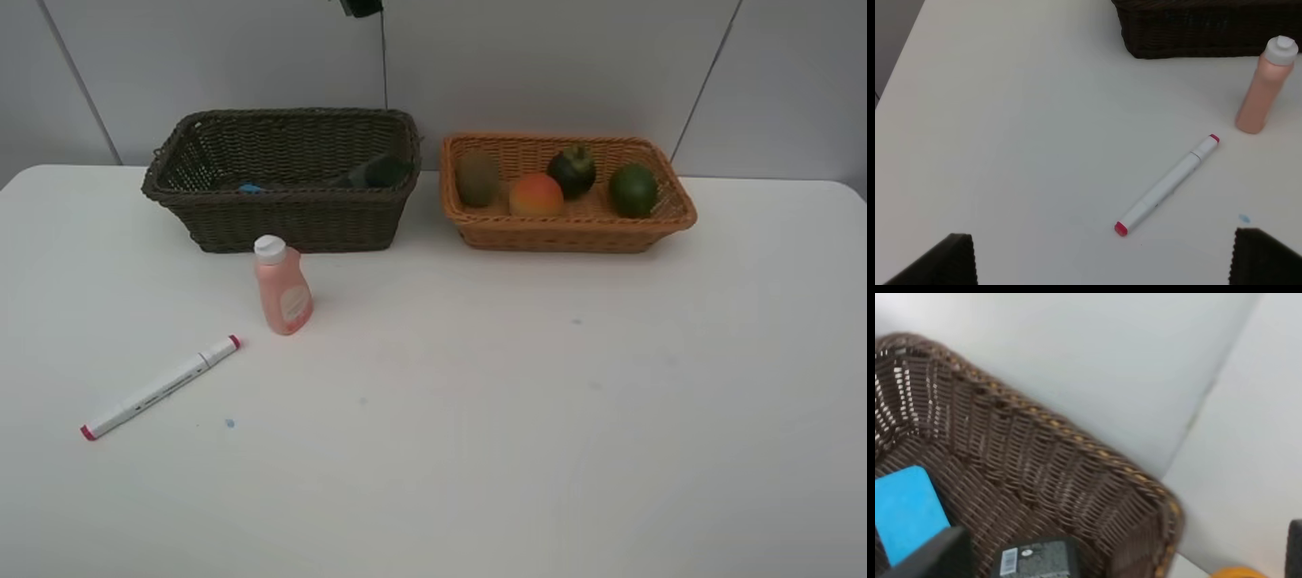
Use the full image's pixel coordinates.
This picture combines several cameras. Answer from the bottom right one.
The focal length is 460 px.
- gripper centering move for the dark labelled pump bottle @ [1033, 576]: 0.063 m left, 0.155 m down
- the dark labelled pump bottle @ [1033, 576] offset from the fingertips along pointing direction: 0.175 m
